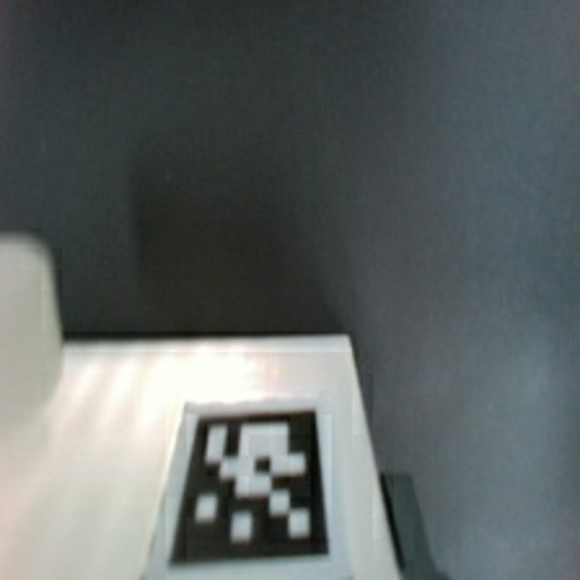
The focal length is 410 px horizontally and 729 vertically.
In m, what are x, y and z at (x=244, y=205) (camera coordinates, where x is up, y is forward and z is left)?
(0.009, 0.080, 0.010)

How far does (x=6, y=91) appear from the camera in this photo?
0.076m

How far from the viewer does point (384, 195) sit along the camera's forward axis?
3.11 inches

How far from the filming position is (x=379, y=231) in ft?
0.264

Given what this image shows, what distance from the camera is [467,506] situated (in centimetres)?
9.3

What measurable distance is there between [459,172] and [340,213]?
23 millimetres

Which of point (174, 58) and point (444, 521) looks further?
point (444, 521)

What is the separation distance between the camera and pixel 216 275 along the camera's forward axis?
8.3cm

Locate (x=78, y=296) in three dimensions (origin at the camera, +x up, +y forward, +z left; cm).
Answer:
(-0.1, 8.4, 4.4)

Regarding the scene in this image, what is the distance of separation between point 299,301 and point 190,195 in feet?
0.080

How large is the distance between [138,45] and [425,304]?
62mm

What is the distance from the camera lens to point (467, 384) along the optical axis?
0.286 ft

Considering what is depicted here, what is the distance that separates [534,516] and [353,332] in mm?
50

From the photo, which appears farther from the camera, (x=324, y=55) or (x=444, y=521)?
(x=444, y=521)

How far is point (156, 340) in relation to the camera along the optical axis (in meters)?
0.086

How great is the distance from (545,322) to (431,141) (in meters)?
0.033

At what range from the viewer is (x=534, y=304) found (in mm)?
83

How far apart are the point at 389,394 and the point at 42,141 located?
74mm

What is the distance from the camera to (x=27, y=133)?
7.7cm

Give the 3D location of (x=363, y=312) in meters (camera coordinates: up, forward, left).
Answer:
(-0.003, 0.084, -0.014)
